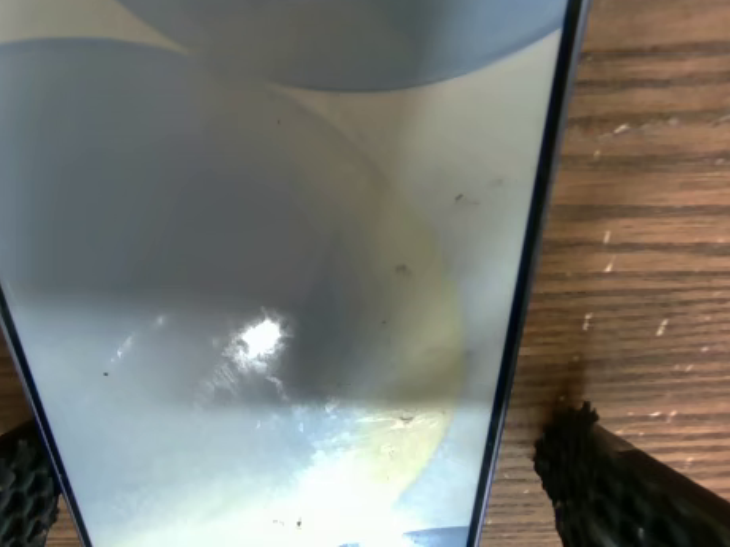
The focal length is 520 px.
Depth aside, aligning with the phone needs a move of 5 mm to the left and 56 mm up.
In this image, the depth of the phone is roughly 67 mm.
